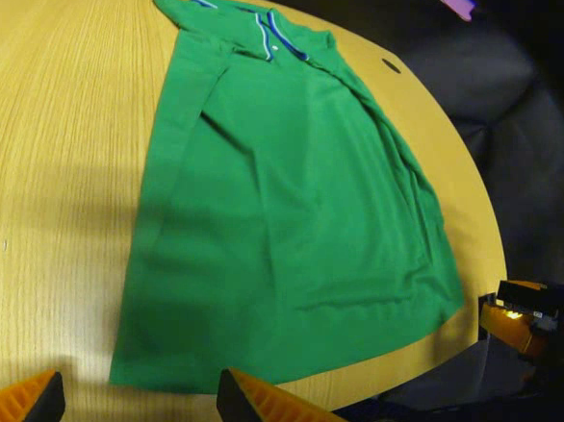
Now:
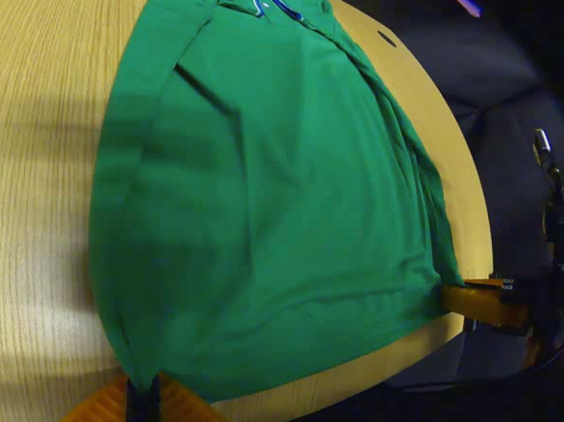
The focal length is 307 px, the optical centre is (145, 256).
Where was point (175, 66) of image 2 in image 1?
[200, 113]
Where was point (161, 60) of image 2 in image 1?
[189, 108]
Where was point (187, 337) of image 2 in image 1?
[219, 333]
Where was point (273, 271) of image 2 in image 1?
[289, 279]
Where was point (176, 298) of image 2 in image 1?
[210, 300]
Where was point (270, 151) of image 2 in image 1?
[283, 181]
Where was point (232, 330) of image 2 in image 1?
[257, 327]
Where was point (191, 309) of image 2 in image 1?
[222, 308]
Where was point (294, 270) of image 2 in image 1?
[308, 278]
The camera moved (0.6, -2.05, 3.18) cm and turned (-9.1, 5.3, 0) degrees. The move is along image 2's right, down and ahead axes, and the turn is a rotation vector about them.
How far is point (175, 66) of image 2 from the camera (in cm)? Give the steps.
In image 1: (200, 113)
Lens distortion: too large to triangulate
Depth by eye ≈ 14.7 cm
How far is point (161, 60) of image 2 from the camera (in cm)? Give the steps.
In image 1: (189, 108)
Lens distortion: too large to triangulate
Depth by eye ≈ 14.6 cm
